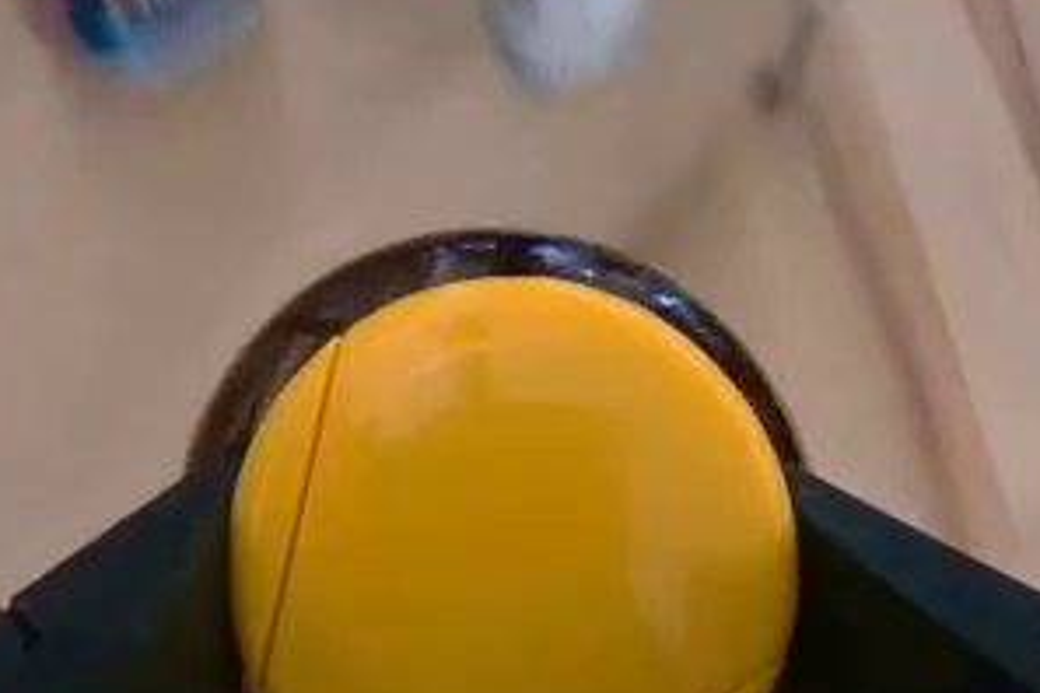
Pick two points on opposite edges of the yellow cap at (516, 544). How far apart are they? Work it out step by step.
Actual span ≈ 4.5 cm
Edge pixels: (234, 614), (785, 479)
Apparent span = √((785 - 234)² + (614 - 479)²) = 567 px
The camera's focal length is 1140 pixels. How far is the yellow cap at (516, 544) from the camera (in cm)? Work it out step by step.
Distance from the camera = focal length × actual span / apparent span = 1140 × 4.5 / 567 = 9.0 cm
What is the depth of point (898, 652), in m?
0.078
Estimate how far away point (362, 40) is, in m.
0.345
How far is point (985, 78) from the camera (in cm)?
39.0
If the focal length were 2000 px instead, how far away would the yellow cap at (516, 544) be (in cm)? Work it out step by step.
Distance from the camera = focal length × actual span / apparent span = 2000 × 4.5 / 567 = 15.9 cm
